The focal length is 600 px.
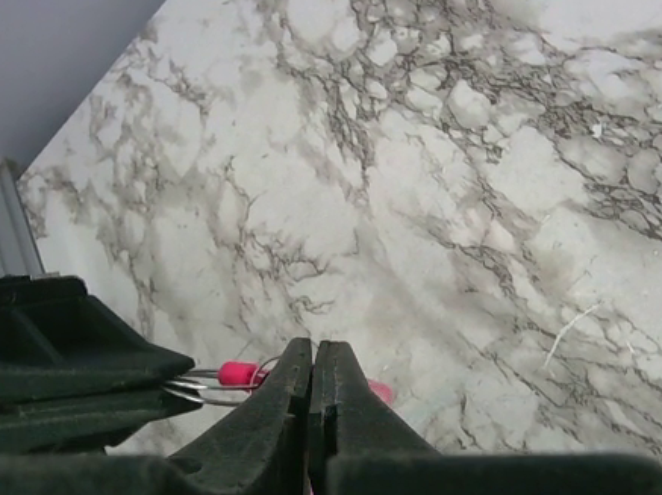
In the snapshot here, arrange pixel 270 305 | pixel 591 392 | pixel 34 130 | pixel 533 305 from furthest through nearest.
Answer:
pixel 34 130 > pixel 270 305 > pixel 533 305 > pixel 591 392

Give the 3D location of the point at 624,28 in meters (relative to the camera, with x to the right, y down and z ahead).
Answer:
(0.169, -0.126, 0.341)

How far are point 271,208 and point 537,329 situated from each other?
0.215m

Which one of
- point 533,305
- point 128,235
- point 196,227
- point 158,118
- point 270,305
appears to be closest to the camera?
point 533,305

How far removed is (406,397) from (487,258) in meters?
0.091

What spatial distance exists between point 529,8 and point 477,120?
81 mm

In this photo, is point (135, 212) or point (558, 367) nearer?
point (558, 367)

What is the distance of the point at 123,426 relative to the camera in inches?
5.82

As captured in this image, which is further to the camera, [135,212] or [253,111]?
[135,212]

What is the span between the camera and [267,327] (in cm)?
40.6

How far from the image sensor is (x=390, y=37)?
0.439 metres

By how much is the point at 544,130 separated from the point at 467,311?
115 mm

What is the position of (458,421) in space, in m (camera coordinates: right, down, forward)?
(0.068, 0.093, 0.313)

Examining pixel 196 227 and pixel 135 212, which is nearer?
pixel 196 227

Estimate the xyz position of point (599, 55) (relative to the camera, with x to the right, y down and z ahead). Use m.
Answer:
(0.155, -0.111, 0.344)

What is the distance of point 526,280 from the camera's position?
32.0cm

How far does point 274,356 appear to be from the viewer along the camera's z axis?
39.4 cm

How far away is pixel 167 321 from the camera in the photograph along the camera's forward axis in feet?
1.516

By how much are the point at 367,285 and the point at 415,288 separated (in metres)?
0.034

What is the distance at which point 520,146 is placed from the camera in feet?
1.151

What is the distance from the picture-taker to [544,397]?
0.294 metres

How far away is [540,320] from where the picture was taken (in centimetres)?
30.9

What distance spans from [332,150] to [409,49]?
89 millimetres
